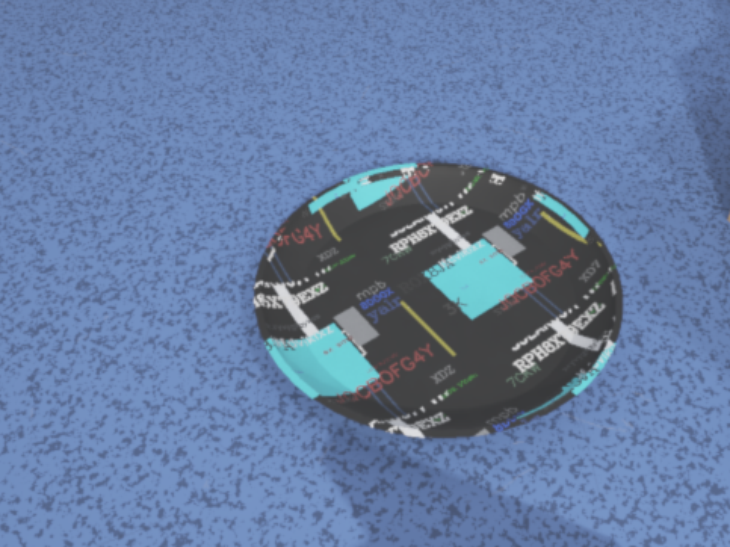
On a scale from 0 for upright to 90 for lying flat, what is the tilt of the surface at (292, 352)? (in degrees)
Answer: 51 degrees
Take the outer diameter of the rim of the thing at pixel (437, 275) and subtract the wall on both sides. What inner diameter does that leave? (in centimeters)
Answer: 14.0 cm
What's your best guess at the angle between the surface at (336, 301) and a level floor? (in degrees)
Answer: 0 degrees
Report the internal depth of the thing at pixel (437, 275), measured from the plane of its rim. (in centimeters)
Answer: 1.1 cm
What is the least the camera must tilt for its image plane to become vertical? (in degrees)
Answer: 47 degrees
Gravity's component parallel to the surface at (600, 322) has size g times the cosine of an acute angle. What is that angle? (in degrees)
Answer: 50 degrees
